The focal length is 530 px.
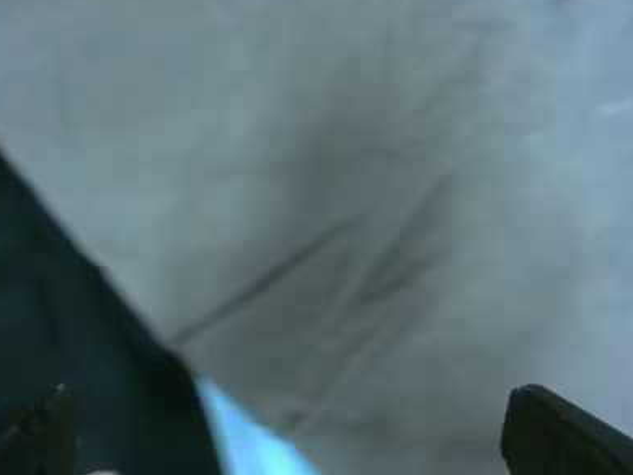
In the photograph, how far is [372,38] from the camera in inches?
7.14

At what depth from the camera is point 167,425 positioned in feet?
0.637

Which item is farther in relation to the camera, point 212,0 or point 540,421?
point 212,0

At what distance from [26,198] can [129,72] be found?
0.203ft

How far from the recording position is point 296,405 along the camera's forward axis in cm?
19.6

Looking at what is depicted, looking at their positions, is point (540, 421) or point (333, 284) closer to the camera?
point (540, 421)

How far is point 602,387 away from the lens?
20.0cm

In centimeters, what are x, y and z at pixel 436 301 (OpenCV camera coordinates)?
(4.3, 2.3, 19.3)

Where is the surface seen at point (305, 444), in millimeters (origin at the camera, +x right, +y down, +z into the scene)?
(-4, 77, 200)

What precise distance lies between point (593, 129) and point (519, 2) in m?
0.053

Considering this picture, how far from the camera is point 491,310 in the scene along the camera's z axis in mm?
198

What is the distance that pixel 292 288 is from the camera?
7.38 inches

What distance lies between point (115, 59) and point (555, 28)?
15.6 cm

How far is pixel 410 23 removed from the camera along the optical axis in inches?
7.20

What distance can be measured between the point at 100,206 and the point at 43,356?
2.43 inches

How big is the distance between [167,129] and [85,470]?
132mm

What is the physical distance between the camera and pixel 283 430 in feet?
0.651

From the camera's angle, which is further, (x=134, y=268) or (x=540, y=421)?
(x=134, y=268)

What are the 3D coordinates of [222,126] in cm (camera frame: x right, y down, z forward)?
(-3.3, -3.8, 18.1)

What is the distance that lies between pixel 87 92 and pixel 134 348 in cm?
9.1

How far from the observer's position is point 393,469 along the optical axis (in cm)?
20.0
